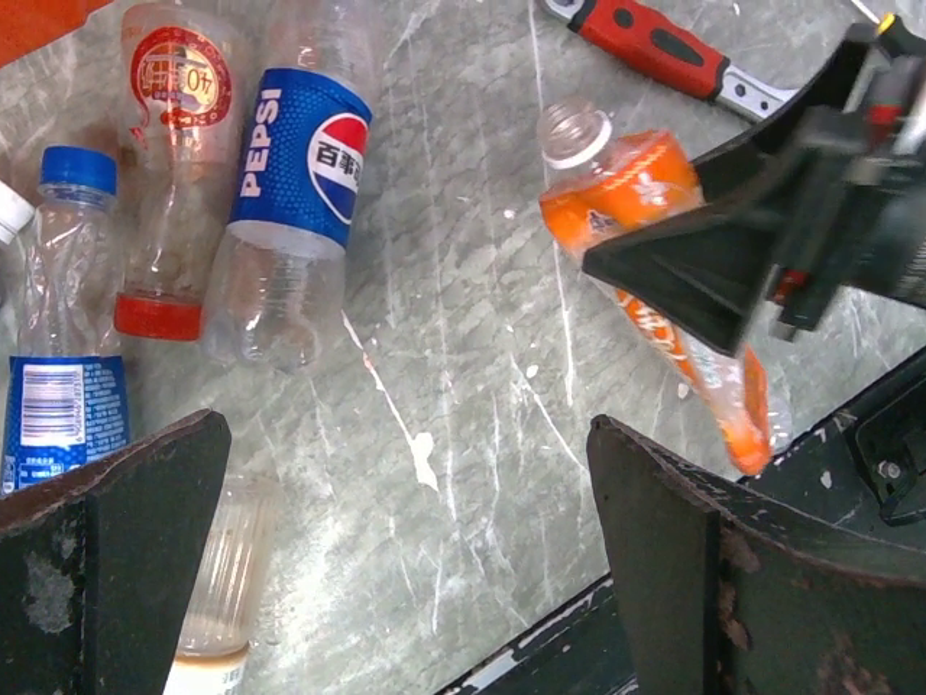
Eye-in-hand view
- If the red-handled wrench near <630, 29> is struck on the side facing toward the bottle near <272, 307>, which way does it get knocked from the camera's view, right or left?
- right
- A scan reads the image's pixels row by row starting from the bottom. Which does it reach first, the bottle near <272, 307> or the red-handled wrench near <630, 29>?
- the bottle
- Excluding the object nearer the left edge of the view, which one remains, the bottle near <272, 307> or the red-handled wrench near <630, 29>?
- the red-handled wrench
